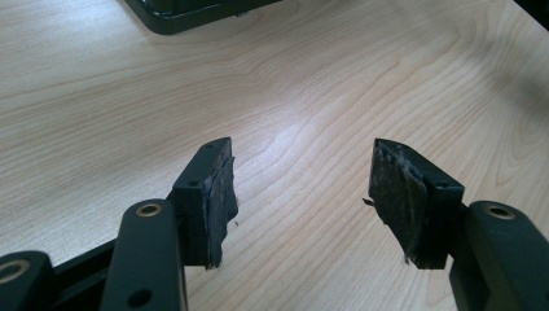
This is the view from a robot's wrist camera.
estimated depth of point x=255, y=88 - 19 cm
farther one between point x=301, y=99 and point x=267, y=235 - point x=301, y=99
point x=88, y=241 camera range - 12 cm
